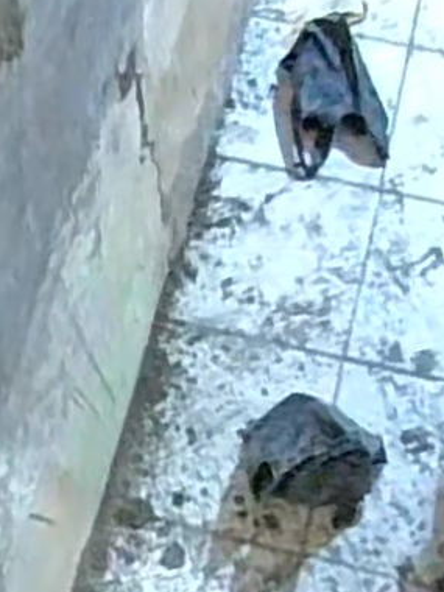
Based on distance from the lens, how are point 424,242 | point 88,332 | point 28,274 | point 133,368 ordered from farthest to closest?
1. point 424,242
2. point 133,368
3. point 88,332
4. point 28,274

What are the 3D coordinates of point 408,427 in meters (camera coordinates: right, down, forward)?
(0.282, 0.198, 1.466)

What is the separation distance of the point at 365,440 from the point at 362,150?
493 millimetres

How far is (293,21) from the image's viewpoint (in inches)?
68.45

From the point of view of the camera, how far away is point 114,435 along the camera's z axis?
4.665 ft

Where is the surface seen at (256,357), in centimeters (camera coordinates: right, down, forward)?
(5.4, 9.6, 151.8)

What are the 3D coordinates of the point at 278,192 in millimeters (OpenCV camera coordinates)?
(94, -173, 1610)

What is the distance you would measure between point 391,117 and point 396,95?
4.5 centimetres

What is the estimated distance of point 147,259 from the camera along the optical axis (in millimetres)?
1377

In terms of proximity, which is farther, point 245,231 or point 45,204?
point 245,231

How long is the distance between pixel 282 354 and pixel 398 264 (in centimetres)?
24.5

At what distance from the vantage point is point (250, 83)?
1686mm

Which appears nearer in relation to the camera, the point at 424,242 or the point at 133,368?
the point at 133,368

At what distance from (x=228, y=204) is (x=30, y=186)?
784 millimetres

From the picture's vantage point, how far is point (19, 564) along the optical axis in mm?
1073

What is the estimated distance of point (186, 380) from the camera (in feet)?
4.904

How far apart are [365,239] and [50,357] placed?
0.704 m

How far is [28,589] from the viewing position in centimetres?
112.4

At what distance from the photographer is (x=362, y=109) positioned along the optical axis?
64.47 inches

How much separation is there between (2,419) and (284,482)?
1.681 feet

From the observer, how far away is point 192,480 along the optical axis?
4.725 ft

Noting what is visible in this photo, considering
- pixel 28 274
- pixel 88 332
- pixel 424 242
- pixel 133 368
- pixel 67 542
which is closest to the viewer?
pixel 28 274
